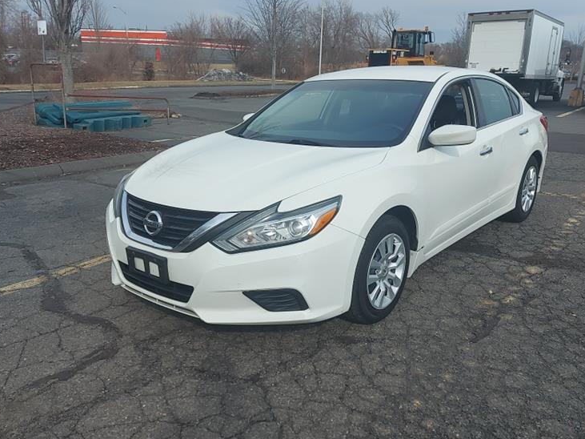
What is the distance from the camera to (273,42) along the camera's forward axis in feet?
88.5

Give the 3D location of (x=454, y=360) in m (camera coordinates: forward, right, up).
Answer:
(3.17, 0.98, -0.85)

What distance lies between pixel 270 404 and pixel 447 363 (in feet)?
3.66

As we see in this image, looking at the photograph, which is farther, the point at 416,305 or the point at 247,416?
the point at 416,305

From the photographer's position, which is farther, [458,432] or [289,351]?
[289,351]

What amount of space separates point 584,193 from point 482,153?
3.85 metres

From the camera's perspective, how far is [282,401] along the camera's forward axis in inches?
110

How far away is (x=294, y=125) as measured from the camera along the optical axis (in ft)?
14.6

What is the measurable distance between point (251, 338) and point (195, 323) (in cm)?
43

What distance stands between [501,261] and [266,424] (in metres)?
3.03

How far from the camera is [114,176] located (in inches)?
321

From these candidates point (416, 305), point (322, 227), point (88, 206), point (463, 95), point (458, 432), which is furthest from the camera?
point (88, 206)

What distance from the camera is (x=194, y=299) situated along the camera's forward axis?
301cm

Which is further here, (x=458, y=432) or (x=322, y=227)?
(x=322, y=227)

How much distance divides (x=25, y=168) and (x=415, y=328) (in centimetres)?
677

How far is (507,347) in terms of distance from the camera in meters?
3.34

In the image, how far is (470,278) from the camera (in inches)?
173

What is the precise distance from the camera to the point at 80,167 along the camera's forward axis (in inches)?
337

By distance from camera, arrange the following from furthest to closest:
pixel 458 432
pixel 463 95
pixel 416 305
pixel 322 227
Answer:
pixel 463 95 → pixel 416 305 → pixel 322 227 → pixel 458 432

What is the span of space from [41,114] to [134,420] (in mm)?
12817

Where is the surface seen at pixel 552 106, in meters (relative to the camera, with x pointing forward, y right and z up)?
(23.98, 11.73, 5.10)

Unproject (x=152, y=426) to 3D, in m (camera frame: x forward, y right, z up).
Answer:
(2.58, -0.68, -1.01)

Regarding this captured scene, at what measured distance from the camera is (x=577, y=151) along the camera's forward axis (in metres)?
11.3
